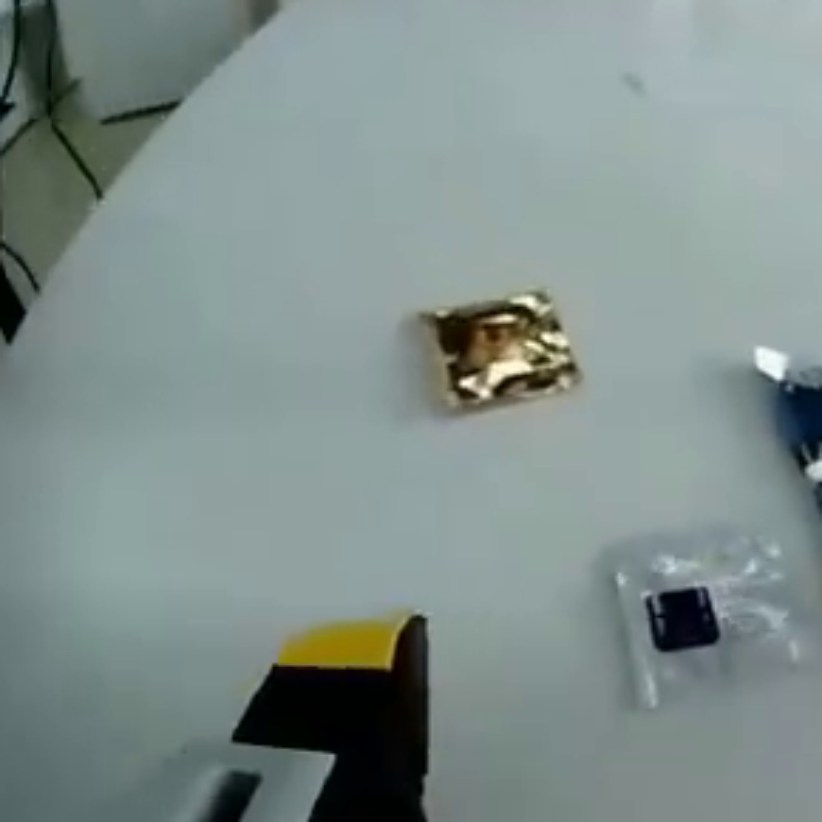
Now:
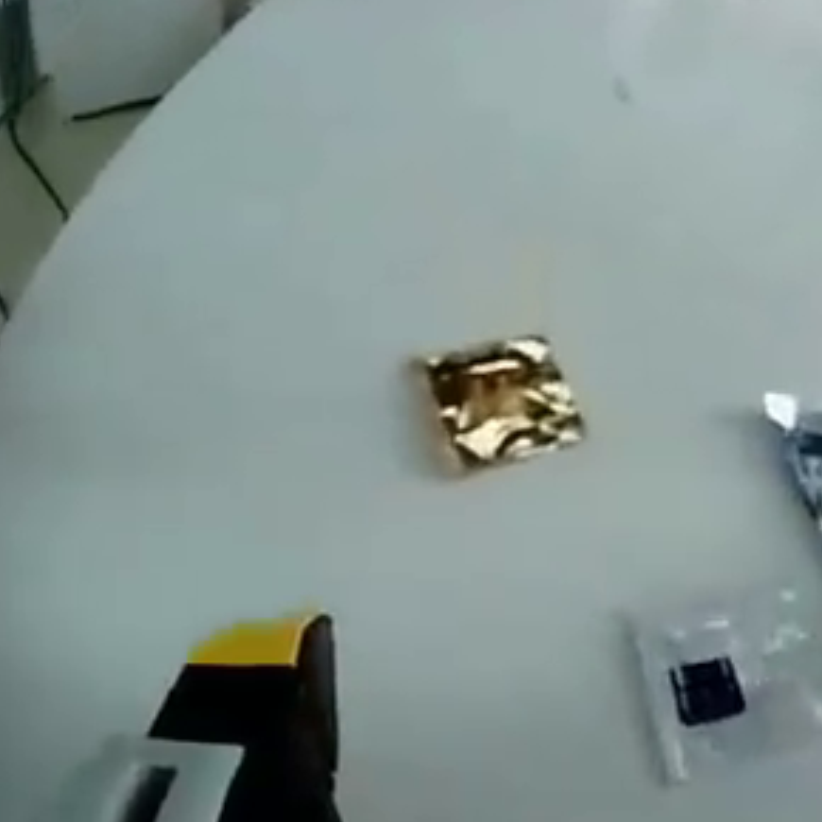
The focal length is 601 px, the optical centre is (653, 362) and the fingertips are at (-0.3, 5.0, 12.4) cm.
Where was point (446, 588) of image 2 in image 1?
[439, 518]
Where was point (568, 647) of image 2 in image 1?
[554, 581]
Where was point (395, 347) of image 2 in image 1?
[404, 302]
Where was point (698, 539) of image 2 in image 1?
[684, 479]
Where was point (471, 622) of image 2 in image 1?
[461, 550]
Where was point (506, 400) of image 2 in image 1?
[507, 347]
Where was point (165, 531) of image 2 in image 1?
[181, 477]
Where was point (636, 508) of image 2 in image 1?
[625, 449]
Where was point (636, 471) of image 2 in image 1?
[628, 417]
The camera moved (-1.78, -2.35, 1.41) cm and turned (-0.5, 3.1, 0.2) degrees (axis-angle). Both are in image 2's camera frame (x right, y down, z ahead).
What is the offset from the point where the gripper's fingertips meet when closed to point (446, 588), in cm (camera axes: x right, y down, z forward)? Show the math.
In image 1: (439, 518)
Lens distortion: too large to triangulate
Estimated depth ≈ 18.9 cm
Right of the camera ≈ -7.2 cm
Down from the camera ≈ 7.8 cm
Offset = (right, down, depth) - fingertips = (-7.2, 7.8, 18.9) - (-0.3, 5.0, 12.4) = (-6.9, 2.8, 6.5) cm
If I closed now, would that point be between the fingertips? no
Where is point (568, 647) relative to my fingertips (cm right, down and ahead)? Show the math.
In image 1: (554, 581)
Lens distortion: too large to triangulate
Estimated depth ≈ 18.5 cm
Right of the camera ≈ -2.9 cm
Down from the camera ≈ 9.6 cm
Offset = (right, down, depth) - fingertips = (-2.9, 9.6, 18.5) - (-0.3, 5.0, 12.4) = (-2.6, 4.6, 6.1) cm
If I closed now, would that point be between the fingertips? no
